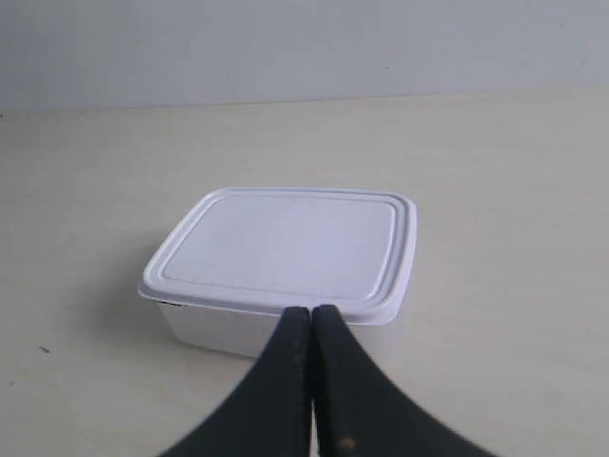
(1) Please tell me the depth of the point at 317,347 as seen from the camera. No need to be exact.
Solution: 4 in
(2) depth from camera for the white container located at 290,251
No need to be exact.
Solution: 13 in
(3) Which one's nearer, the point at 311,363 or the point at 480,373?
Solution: The point at 311,363
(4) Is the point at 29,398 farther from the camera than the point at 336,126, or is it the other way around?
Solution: The point at 336,126
